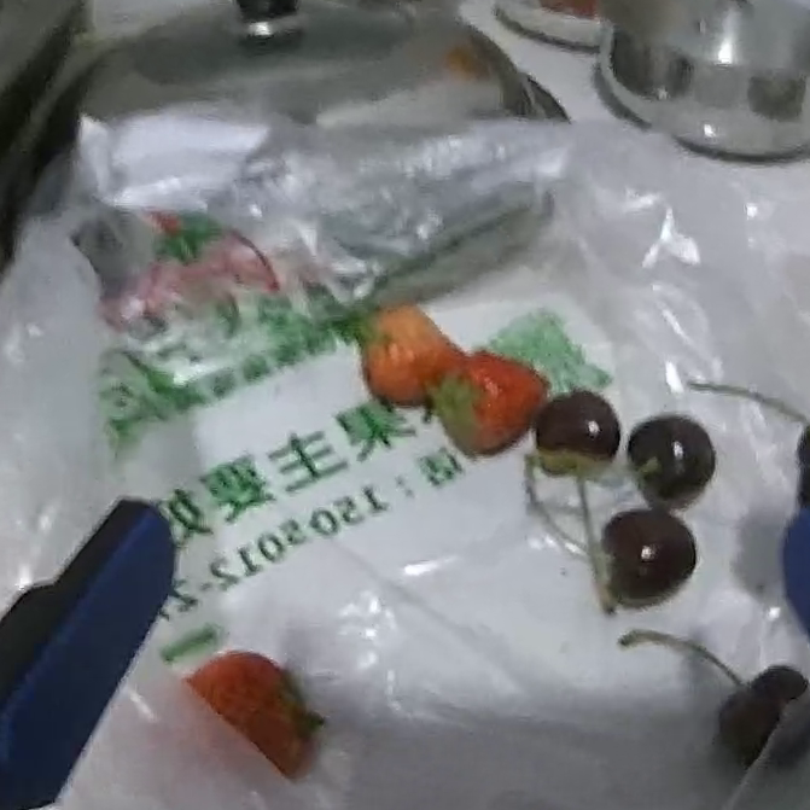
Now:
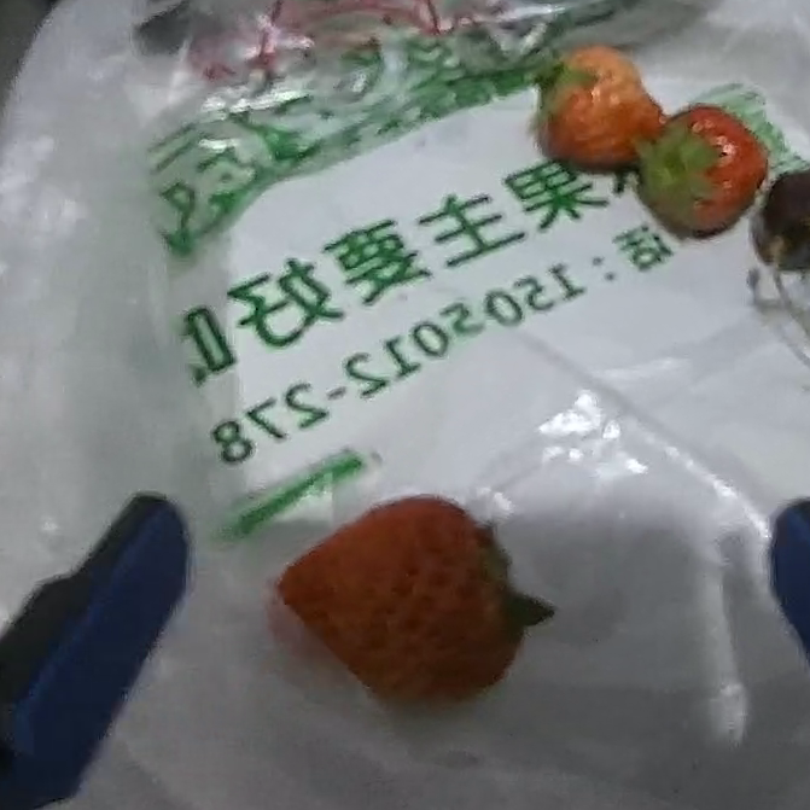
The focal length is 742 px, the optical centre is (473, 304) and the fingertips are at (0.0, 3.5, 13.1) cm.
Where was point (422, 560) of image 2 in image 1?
[239, 685]
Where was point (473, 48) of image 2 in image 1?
[314, 301]
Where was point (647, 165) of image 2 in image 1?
[437, 404]
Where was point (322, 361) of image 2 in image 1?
[195, 564]
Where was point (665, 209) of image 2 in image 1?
[456, 435]
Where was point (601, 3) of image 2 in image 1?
[415, 256]
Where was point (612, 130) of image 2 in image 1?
[411, 377]
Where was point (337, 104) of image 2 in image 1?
[206, 350]
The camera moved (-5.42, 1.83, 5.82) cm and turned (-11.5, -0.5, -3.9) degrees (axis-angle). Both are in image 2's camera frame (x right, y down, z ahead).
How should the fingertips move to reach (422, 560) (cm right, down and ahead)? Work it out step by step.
Same point in image 1: (239, 685)
Lens distortion: too large to triangulate
Depth by eye: about 10.5 cm
Right of the camera: about -0.8 cm
Down from the camera: about 3.8 cm
From the fingertips = (right, down, depth) - fingertips = (-0.8, 3.8, 10.5) - (0.0, 3.5, 13.1) = (-0.8, 0.3, -2.6) cm
If I closed now, would that point be between the fingertips? maybe
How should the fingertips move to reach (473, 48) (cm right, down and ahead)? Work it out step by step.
Same point in image 1: (314, 301)
Lens distortion: small
Corrected for the turn = (314, 301) rotated by (11.5, 0.5, 3.9) degrees = (323, 139)
Shift in x = 323 - 473 = -150 px
Pixels from centre = 323 - 473 = -150 px
Depth = (focal length * move right - pixels from centre * move ahead) / shift = (742 * (-5.42) - (-150) * 5.82) / (-150) = (-4021.64 - (-873)) / (-150) = -3148.64 / (-150) = 21.0 cm
Right of the camera: about 0.0 cm
Down from the camera: about -7.6 cm
From the fingertips = (right, down, depth) - fingertips = (0.0, -7.6, 21.0) - (0.0, 3.5, 13.1) = (0.0, -11.1, 7.9) cm
If I closed now, would that point be between the fingertips? no
